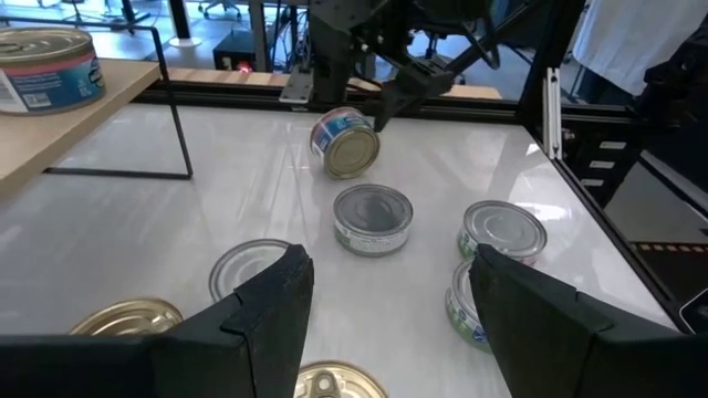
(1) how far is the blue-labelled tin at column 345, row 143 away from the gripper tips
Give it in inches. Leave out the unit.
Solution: 13.6
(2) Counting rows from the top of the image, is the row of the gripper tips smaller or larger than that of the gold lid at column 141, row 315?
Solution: smaller
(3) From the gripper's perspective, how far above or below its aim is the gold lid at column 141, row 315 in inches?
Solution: down by 4.4
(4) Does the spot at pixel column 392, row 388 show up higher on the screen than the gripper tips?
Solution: no
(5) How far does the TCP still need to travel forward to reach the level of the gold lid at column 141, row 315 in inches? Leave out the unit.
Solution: 4.7
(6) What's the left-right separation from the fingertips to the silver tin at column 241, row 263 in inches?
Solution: left by 4.5
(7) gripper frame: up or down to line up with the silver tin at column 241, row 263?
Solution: down
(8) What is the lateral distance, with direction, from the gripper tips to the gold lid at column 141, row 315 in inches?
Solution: left by 6.7
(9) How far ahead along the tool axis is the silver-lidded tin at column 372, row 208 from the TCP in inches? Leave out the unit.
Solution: 10.5
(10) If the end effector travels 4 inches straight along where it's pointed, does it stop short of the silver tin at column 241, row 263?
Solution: yes
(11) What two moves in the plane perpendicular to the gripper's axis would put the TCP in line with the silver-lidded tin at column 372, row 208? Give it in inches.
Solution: right by 0.2; down by 3.3
